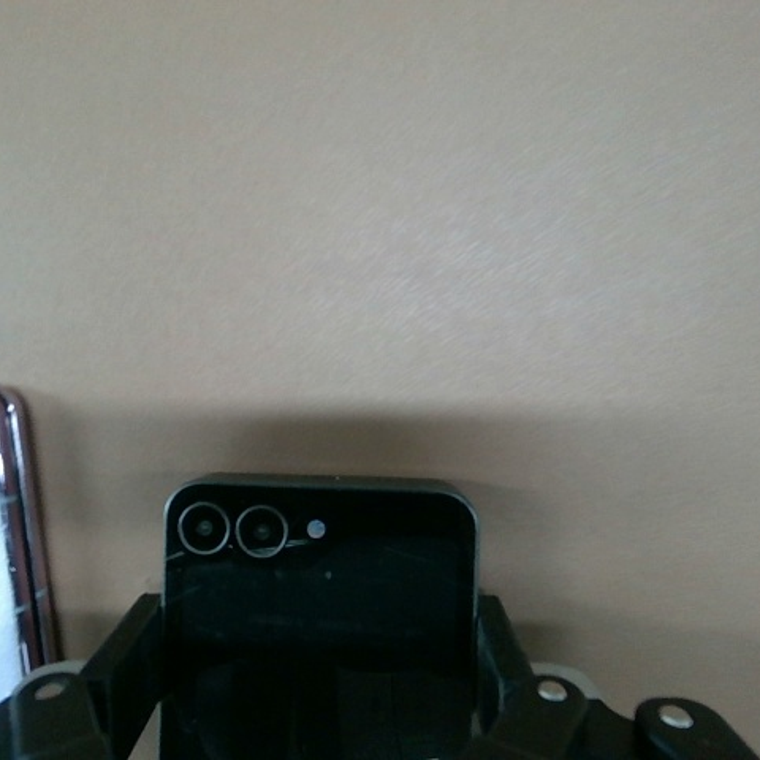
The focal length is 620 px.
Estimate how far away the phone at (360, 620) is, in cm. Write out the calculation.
Actual span: about 7.1 cm
Opposite edges: (166, 616), (476, 623)
Span in pixels = sqrt((476 - 166)^2 + (623 - 616)^2) = 310 px
Depth = focal length * actual span / span in pixels = 620 * 7.1 / 310 = 14.2 cm
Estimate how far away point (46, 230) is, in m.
0.161
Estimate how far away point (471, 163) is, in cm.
15.2
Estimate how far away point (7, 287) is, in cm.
16.2
